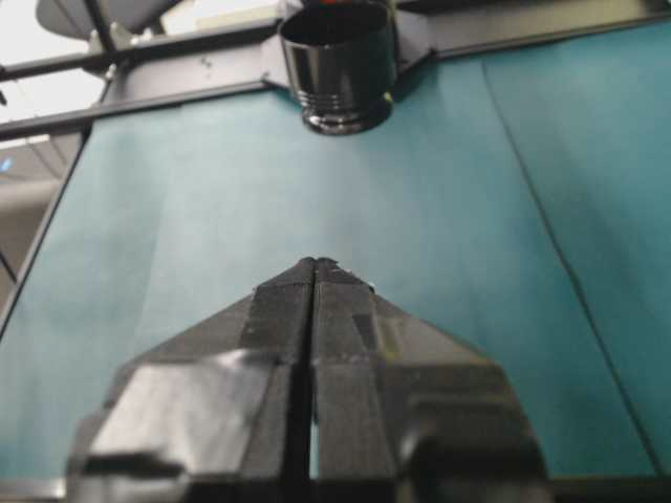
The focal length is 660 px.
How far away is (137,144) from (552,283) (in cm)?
49.7

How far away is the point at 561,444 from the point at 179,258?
1.164 ft

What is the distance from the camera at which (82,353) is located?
51.0cm

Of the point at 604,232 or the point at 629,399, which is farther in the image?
the point at 604,232

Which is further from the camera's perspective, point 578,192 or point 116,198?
point 116,198

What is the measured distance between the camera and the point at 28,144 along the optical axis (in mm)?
829

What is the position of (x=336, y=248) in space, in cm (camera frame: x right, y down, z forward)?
(-1.1, -2.8, 55.7)

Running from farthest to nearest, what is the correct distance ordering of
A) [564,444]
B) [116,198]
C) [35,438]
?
[116,198] > [35,438] > [564,444]

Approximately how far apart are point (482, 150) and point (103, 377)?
398 millimetres

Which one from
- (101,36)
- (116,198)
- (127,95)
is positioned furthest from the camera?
(101,36)

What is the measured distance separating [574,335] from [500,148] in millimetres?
247

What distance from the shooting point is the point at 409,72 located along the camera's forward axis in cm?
77.4

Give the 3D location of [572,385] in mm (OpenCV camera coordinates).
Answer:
(144, 67, 420)

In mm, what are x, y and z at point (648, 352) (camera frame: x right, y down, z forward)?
(198, 47, 430)

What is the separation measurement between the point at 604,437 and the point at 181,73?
2.354 feet

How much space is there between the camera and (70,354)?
51.1 cm

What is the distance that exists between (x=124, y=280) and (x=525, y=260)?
13.32 inches

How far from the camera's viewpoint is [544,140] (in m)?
0.63

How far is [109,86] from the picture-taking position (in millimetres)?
886

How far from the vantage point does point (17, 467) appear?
0.44 meters

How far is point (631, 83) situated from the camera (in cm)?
68.7

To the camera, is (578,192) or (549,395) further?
(578,192)

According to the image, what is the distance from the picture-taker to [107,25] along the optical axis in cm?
97.9
